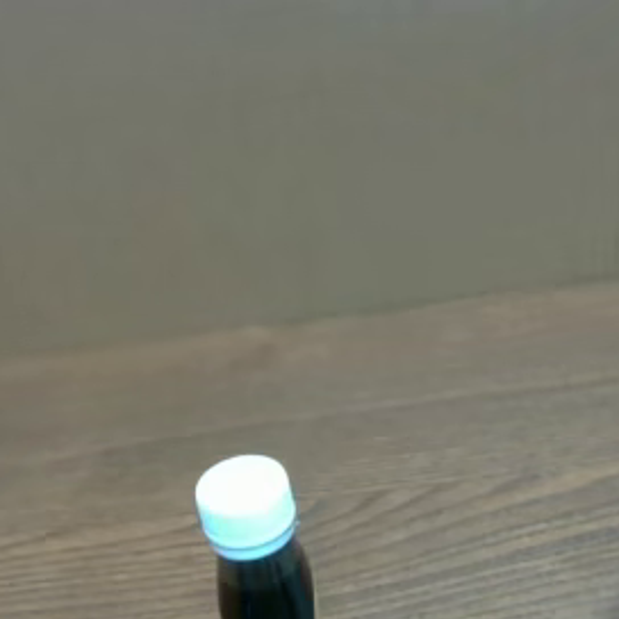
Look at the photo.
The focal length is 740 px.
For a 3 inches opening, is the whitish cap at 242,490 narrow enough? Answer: Yes
